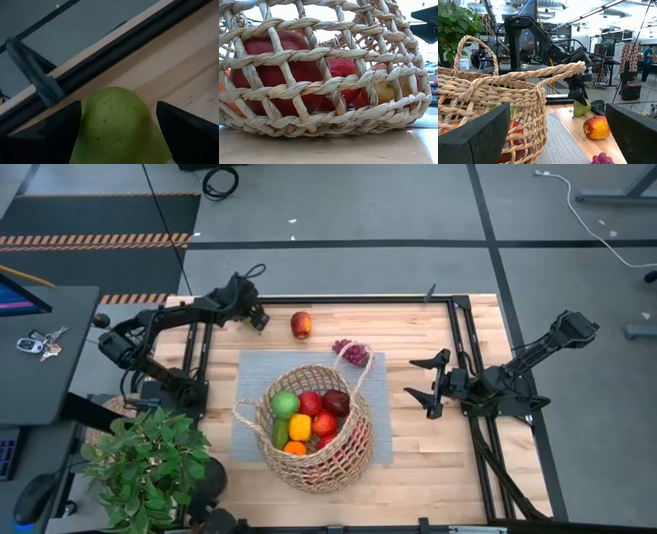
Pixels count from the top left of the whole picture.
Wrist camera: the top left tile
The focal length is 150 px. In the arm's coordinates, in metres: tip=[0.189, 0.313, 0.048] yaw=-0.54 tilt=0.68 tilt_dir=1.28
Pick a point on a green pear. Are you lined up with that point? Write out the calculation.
Green pear: pixel (114, 123)
Where the gripper would land if lowered straight down: (121, 109)
Error right in the image ≈ -0.004 m
Error up in the image ≈ -0.011 m
Image right, in the arm's axes = (cos(yaw), sin(yaw)) = (cos(-0.54), sin(-0.54)) = (0.858, -0.514)
Image up, in the arm's axes = (-sin(yaw), cos(yaw)) = (0.514, 0.858)
Move = error right × image right + error up × image up = -0.004 × (0.858, -0.514) + (-0.011) × (0.514, 0.858) = (-0.009, -0.007) m
Target = tip + move = (0.189, 0.313) + (-0.009, -0.007) = (0.180, 0.306) m
Length of the move = √((-0.009)² + (-0.007)²) = 0.011 m
Lined up (within 0.02 m)? 0.011 < 0.02, so yes
